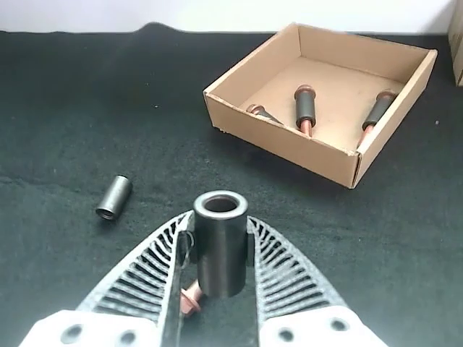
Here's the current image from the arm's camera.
Where would you grab the spare sleeve at (114, 196), its left or right side, to pull it out toward the nearest side edge of the image? -> left
If the dark sleeve at (220, 254) drifted to the left in the image and the spare sleeve at (114, 196) didn't move, would the two get closer horizontally? -> yes
If a scanner moves across this frame right to left, which of the worktop at (73, 108) or the dark sleeve at (220, 254) gets scanned earlier? -> the dark sleeve
With y measured upward from the image's bottom edge, is the y of the worktop at (73, 108) greater than the y of the dark sleeve at (220, 254)? -> yes
